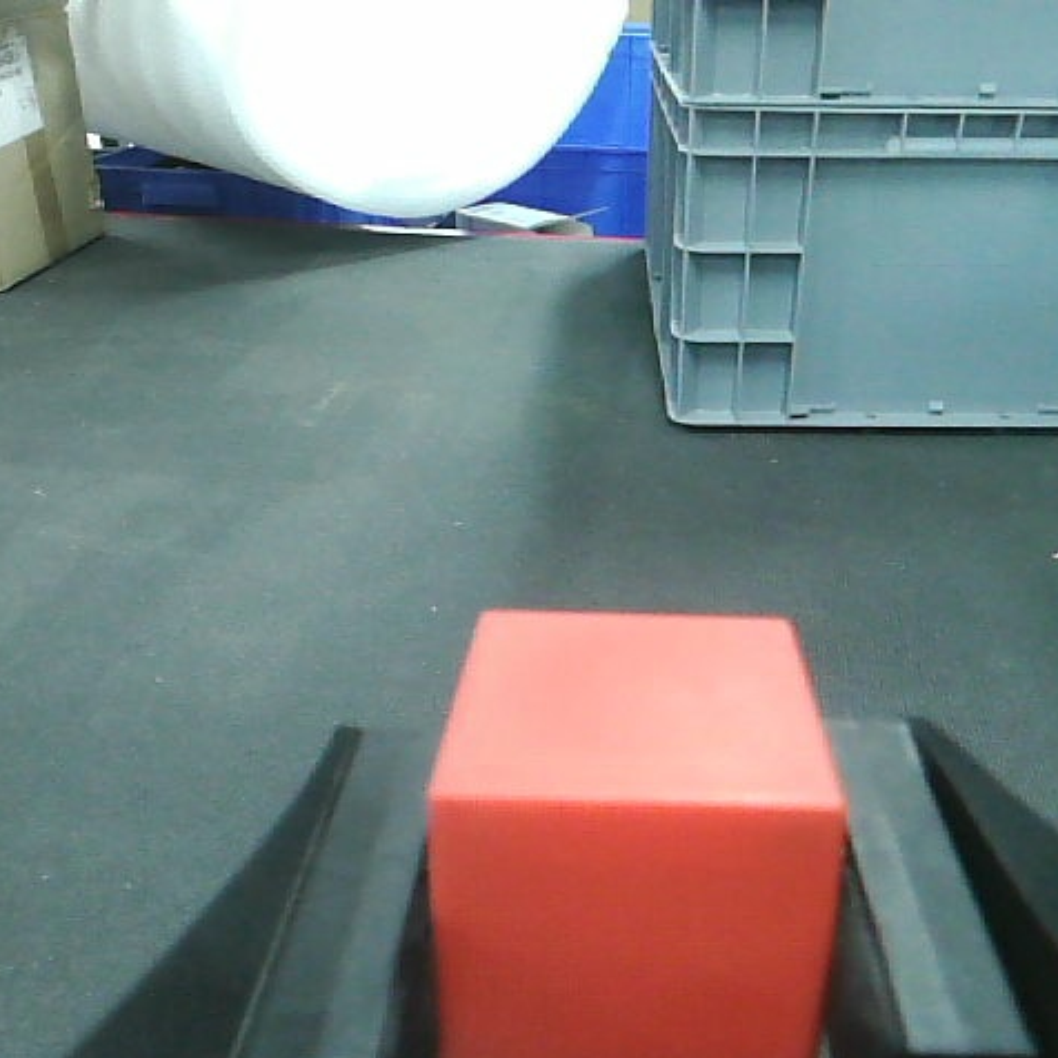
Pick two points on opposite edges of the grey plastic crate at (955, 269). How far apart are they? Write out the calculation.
True size ≈ 22.0 cm
Endpoints: (943, 426), (968, 111)
Size in pixels = √((968 - 943)² + (426 - 111)²) = 316 px
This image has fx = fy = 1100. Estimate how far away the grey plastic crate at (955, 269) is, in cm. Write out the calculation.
Distance = focal length × true size / size in pixels = 1100 × 22.0 / 316 = 76.6 cm
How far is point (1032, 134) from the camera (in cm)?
73.8
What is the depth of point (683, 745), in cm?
9.4
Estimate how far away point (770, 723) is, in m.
0.10
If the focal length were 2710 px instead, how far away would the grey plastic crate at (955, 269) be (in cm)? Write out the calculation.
Distance = focal length × true size / size in pixels = 2710 × 22.0 / 316 = 188.7 cm
